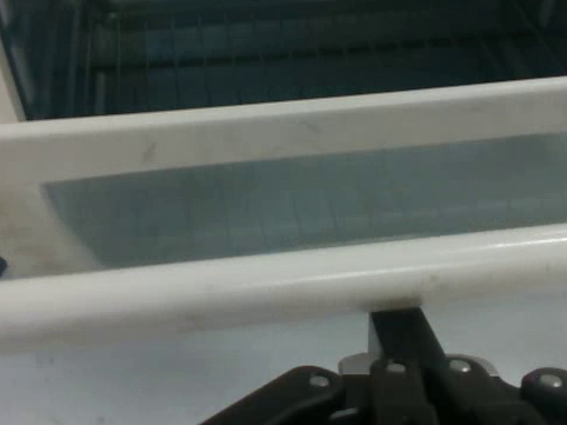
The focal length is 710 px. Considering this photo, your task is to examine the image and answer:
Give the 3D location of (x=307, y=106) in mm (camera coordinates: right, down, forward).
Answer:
(7, -30, 199)

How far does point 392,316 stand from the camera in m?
0.165

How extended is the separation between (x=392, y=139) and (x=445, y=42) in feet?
1.364

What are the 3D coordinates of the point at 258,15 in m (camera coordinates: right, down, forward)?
(-0.022, -0.170, 0.616)

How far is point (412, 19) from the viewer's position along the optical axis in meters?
0.611

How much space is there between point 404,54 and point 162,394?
331mm

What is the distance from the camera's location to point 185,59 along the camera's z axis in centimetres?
57.7

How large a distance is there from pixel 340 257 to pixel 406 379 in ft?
0.140

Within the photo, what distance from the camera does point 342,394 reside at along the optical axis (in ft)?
0.427

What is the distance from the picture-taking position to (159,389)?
432 mm

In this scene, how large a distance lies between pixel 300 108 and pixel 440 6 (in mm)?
467

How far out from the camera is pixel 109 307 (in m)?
0.157

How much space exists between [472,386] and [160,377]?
334mm

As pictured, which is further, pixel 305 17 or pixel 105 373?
pixel 305 17

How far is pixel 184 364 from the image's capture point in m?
0.443

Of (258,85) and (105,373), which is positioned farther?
(258,85)

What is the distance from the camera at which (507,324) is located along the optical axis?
47.1 centimetres

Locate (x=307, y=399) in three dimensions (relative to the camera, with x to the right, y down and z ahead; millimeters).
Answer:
(4, 33, 125)

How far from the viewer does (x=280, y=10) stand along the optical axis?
61.9 cm

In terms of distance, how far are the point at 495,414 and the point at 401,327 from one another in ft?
0.147
